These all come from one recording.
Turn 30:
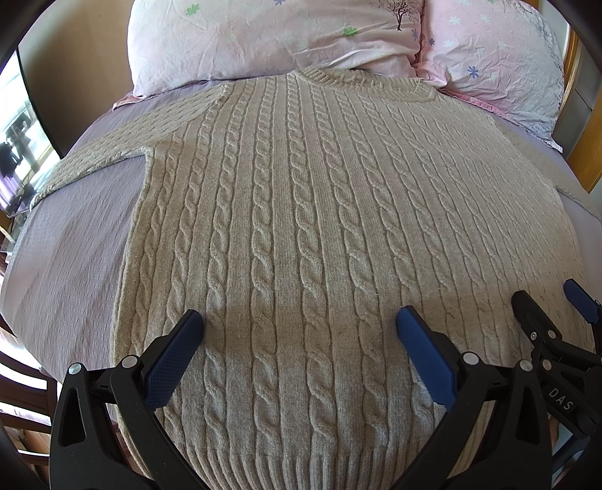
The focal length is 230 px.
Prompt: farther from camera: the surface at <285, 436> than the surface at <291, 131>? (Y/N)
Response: N

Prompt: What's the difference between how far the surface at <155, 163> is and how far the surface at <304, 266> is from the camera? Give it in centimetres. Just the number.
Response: 4

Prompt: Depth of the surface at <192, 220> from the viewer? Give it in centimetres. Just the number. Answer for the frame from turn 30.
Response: 14

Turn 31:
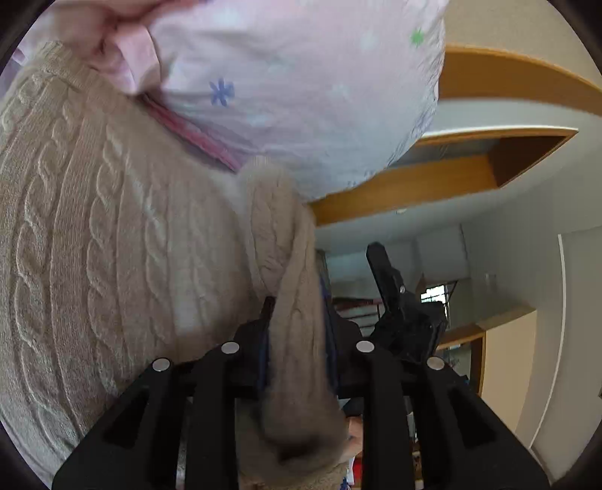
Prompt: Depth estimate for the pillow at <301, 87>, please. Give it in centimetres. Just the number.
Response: 16

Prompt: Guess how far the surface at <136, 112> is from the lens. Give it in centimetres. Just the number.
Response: 13

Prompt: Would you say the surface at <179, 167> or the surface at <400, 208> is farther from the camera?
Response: surface at <400, 208>

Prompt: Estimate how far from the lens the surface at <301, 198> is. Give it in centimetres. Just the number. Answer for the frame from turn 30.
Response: 15

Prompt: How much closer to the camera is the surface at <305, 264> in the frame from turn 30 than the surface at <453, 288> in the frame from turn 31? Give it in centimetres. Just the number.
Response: 300

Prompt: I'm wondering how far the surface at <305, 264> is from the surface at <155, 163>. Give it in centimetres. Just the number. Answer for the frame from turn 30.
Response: 16

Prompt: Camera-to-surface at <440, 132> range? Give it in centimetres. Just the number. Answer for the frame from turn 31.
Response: 56

